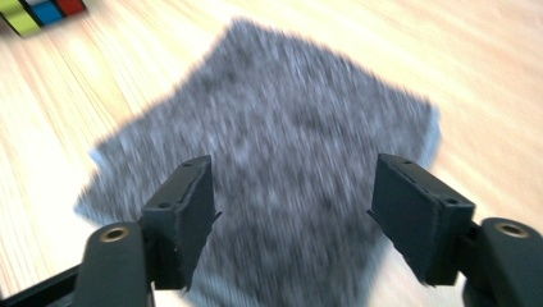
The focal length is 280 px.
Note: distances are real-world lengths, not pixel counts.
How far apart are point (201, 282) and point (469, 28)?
0.272 metres

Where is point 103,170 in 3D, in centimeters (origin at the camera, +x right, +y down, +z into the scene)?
(-9.7, 1.0, 15.9)

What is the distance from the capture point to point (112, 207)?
146 millimetres

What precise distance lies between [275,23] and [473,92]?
15.6 centimetres

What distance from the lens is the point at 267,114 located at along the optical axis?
0.181 metres

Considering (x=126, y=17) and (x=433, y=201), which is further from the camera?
(x=126, y=17)

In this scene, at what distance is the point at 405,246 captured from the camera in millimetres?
81

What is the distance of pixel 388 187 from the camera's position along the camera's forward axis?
0.298 feet

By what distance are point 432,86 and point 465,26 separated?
84mm

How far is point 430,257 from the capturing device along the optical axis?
7.0 centimetres

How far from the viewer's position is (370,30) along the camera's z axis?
227 millimetres

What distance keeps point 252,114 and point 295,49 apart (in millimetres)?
71

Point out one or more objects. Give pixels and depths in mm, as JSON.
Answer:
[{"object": "grey cloth", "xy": [269, 159], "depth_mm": 163}]

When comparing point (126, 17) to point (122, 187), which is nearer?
point (122, 187)

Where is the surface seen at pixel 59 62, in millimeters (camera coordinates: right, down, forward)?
(-160, -69, 209)

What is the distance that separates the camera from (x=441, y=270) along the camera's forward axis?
70 millimetres

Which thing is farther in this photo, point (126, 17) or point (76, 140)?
point (126, 17)

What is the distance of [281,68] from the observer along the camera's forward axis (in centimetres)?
20.3
